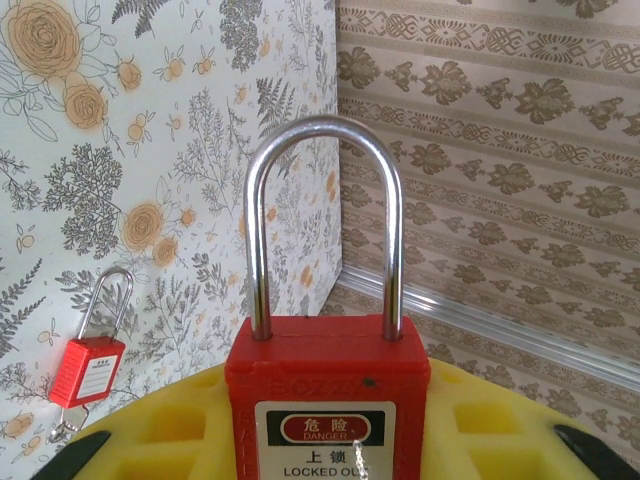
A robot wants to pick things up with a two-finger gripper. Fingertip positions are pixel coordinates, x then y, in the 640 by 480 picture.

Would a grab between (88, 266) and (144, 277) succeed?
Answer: No

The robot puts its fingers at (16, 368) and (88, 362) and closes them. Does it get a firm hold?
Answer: No

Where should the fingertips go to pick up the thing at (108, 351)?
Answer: [[63, 334], [125, 331]]

